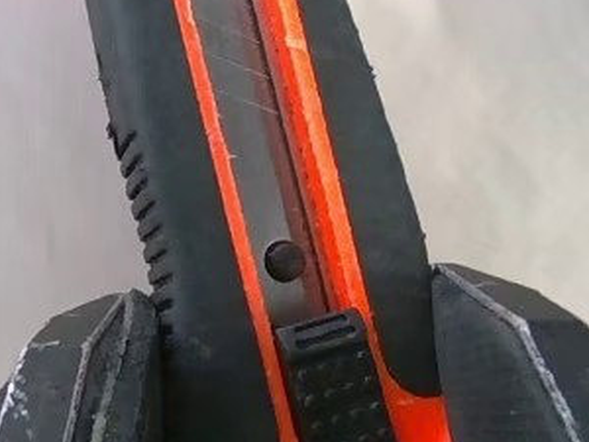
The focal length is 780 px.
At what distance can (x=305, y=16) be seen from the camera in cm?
9.7

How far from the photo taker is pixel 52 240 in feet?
0.378

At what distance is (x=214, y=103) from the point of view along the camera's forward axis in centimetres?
9.1

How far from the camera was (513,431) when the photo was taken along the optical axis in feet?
0.234

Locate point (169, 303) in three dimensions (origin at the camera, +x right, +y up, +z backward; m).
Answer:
(-0.014, -0.009, -0.086)

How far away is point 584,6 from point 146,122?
89 mm

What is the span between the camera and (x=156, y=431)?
76 millimetres

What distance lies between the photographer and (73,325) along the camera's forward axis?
78 millimetres

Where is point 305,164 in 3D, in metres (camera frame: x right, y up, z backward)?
(0.001, 0.007, -0.094)

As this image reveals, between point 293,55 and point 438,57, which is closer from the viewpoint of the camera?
point 293,55

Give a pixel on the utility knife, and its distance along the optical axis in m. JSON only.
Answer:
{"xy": [252, 213], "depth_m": 0.090}

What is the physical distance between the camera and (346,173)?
0.094m

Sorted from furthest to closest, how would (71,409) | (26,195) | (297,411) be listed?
(26,195), (297,411), (71,409)

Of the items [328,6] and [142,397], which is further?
[328,6]

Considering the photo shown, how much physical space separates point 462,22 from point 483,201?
0.030 m

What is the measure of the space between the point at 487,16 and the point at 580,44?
0.057ft

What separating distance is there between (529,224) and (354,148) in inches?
1.98

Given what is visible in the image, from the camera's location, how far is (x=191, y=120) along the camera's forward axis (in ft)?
0.295
